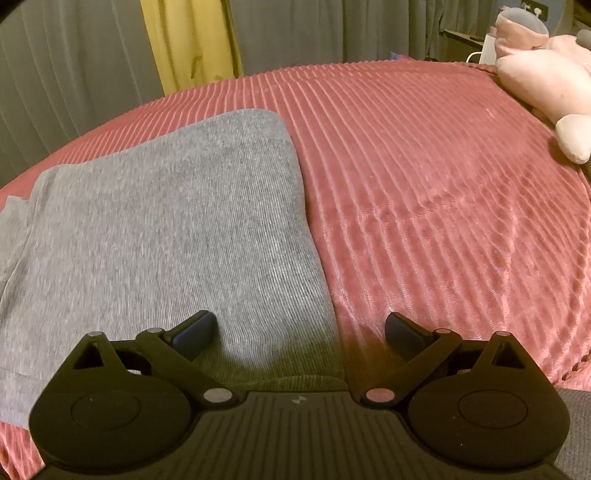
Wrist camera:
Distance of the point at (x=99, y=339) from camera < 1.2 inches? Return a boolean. false
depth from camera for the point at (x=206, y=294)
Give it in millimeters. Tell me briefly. The point at (x=206, y=294) lies at roughly 139 millimeters from the camera.
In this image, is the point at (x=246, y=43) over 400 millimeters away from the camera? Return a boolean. true
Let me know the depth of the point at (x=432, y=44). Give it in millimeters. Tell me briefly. The camera is separated from the point at (x=432, y=44) by 878 millimeters.
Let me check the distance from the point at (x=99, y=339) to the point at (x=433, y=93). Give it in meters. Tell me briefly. Taking depth into account, the point at (x=99, y=339) and the point at (x=433, y=93) are 0.41 meters apart.
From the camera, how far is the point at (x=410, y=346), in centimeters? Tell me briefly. From where the picture was taken, the point at (x=410, y=346) is about 10 centimeters away.
